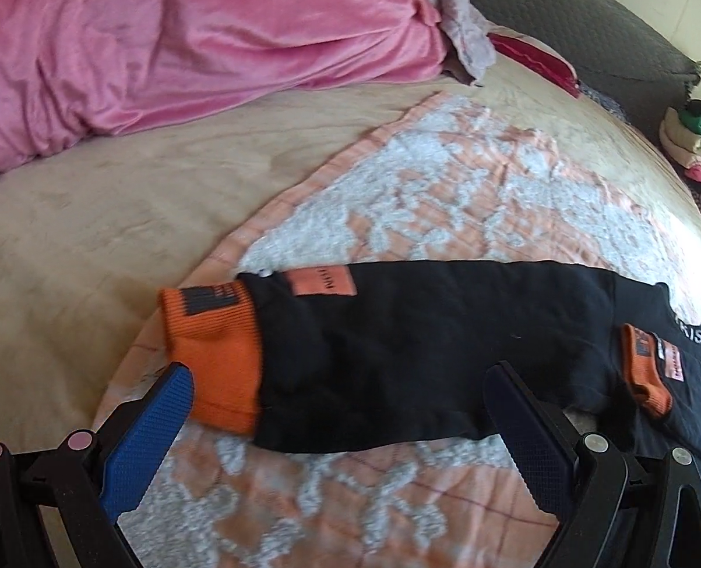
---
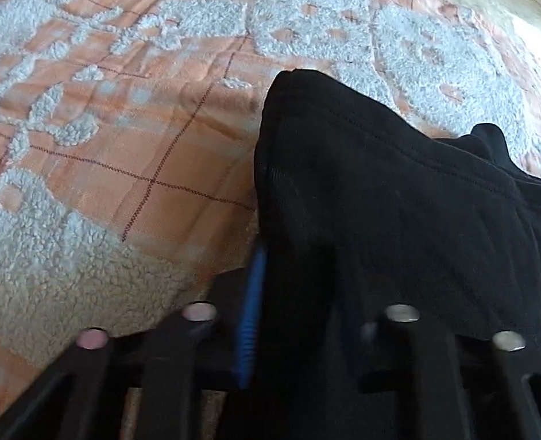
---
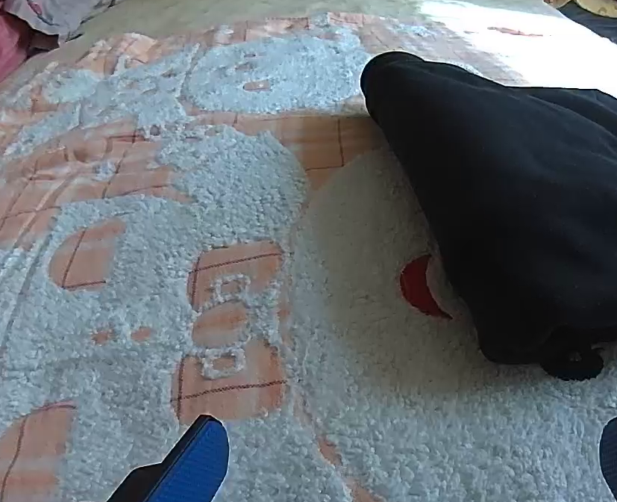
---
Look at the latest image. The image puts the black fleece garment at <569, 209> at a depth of 6 inches.
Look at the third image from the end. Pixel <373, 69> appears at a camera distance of 19 inches.
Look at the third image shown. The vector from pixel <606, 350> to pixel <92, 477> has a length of 9 inches.
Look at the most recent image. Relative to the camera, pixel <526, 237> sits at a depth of 6 inches.
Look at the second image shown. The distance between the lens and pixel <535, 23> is 21 inches.
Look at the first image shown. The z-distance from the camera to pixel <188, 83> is 11 inches.
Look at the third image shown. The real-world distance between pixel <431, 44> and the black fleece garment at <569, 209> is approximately 16 inches.
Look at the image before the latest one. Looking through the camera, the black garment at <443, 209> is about 6 inches away.
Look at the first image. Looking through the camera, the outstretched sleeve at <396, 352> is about 8 inches away.
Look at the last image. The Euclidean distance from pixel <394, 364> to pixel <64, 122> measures 15 inches.
